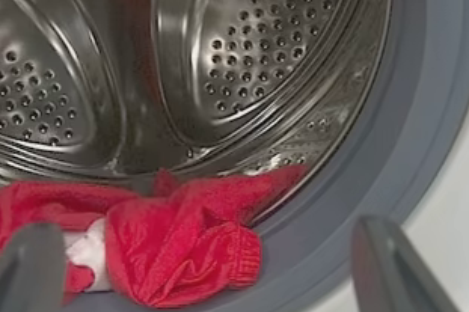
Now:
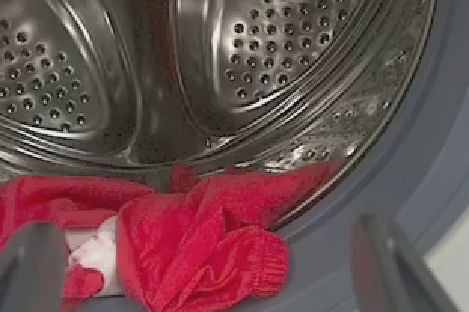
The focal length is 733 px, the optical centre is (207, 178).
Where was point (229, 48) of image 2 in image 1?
[208, 64]
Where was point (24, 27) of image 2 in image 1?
[13, 47]
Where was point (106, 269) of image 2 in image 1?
[96, 265]
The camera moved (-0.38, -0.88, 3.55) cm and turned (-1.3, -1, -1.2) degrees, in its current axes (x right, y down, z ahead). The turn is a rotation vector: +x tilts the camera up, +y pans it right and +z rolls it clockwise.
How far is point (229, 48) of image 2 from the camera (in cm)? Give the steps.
Match in image 1: (208, 64)
Lens distortion: small
Corrected for the turn = (208, 64) rotated by (1.3, 1, 1.2) degrees = (223, 47)
Disparity in x = 223 − 229 = -6 px, too small to triangulate
Depth ≈ 64.8 cm
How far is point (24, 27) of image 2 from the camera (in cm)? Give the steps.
Match in image 1: (13, 47)
Lens distortion: small
Corrected for the turn = (13, 47) rotated by (1.3, 1, 1.2) degrees = (29, 26)
Disparity in x = 29 − 24 = 5 px, too small to triangulate
Depth ≈ 64.4 cm
